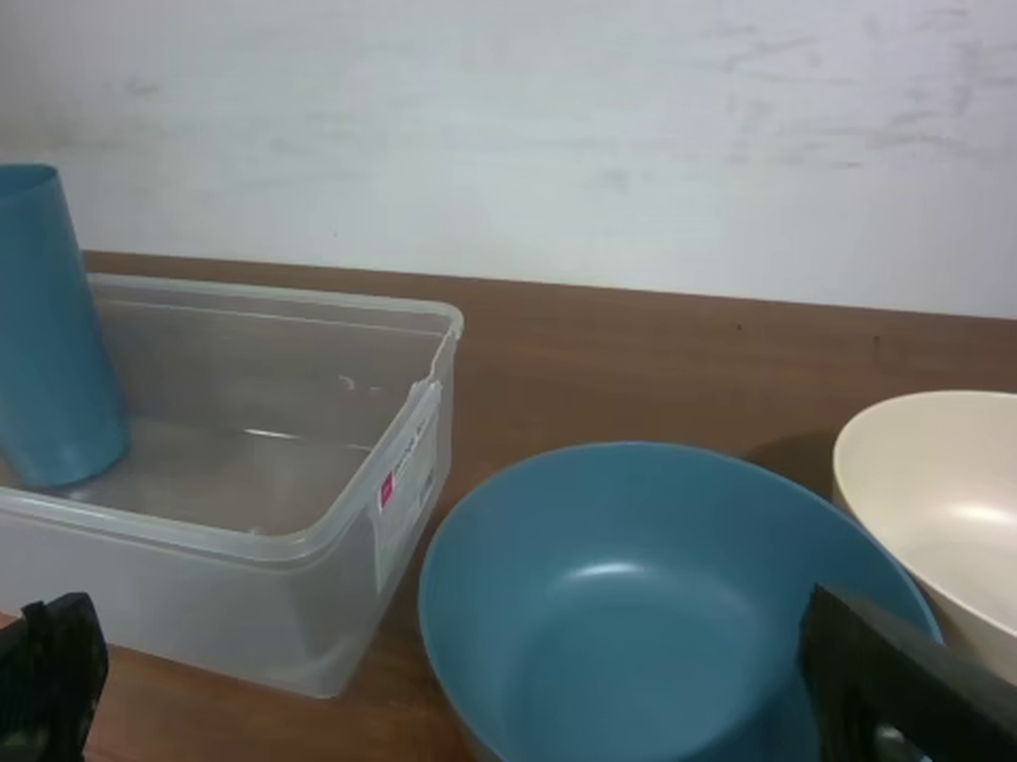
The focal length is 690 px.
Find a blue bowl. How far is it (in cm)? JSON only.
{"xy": [632, 559], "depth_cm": 31.2}
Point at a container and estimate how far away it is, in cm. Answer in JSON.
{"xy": [236, 542], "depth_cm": 22.5}
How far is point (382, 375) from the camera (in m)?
0.386
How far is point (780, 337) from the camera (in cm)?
52.3
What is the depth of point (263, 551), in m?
0.223
